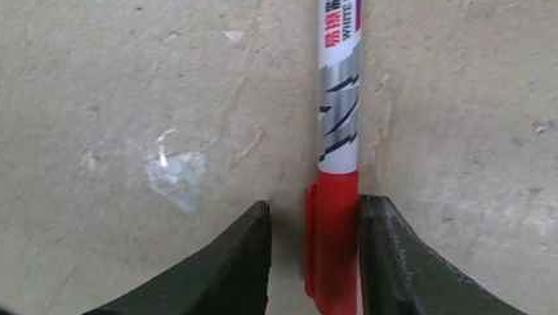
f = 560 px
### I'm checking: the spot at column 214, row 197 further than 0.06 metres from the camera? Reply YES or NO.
YES.

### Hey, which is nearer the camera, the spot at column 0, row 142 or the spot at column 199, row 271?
The spot at column 199, row 271.

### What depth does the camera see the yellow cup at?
I can't find the yellow cup in this picture.

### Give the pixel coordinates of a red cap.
column 336, row 246

